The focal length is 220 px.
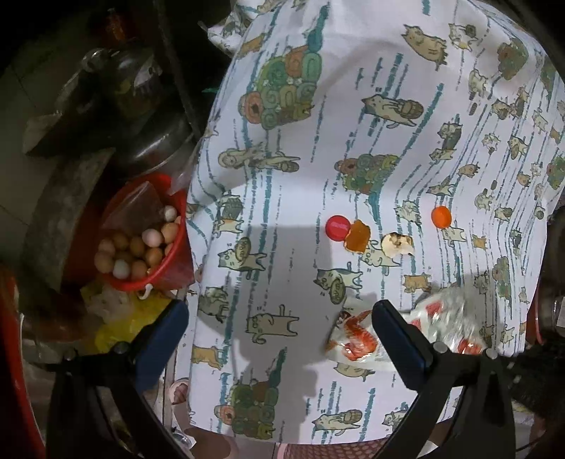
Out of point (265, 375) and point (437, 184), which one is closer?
point (265, 375)

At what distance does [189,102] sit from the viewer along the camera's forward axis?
0.335 metres

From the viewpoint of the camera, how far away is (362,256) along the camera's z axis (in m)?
0.234

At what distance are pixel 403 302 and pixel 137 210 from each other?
0.463 meters

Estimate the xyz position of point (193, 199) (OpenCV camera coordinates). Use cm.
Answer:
(-10.2, -4.5, 23.7)

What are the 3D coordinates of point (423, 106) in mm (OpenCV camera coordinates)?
(118, -108, 125)

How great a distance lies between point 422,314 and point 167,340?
0.250m

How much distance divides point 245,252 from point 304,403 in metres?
0.177

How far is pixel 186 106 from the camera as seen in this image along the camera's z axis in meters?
0.341

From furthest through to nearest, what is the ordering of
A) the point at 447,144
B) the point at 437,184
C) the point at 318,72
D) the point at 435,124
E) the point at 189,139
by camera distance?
the point at 189,139 → the point at 437,184 → the point at 447,144 → the point at 435,124 → the point at 318,72

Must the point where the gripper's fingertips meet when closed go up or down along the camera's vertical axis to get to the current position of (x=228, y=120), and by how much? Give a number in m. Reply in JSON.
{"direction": "up", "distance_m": 0.133}

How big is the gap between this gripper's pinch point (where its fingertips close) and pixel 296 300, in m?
0.093

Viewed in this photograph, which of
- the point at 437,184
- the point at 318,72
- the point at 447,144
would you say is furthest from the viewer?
the point at 437,184

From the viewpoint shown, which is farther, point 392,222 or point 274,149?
point 392,222

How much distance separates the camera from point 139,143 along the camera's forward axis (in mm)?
334

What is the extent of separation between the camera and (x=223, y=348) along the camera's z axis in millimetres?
197

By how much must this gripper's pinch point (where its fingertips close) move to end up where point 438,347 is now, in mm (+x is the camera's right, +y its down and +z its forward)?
(63, 9, -69)

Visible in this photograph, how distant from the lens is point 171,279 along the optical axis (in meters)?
0.404

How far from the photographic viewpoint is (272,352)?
0.644 feet

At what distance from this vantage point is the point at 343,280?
0.224m

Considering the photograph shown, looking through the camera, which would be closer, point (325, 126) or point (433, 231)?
point (325, 126)

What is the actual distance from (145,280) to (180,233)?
0.336ft

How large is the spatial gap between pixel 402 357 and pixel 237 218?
0.219 metres

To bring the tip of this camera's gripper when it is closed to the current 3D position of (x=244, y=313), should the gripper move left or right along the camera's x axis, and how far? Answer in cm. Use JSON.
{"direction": "left", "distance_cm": 3.7}

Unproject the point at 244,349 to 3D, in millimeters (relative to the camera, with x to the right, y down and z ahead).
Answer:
(-37, 113, 197)

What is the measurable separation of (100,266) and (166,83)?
13.88 inches

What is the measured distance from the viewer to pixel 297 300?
0.217 metres
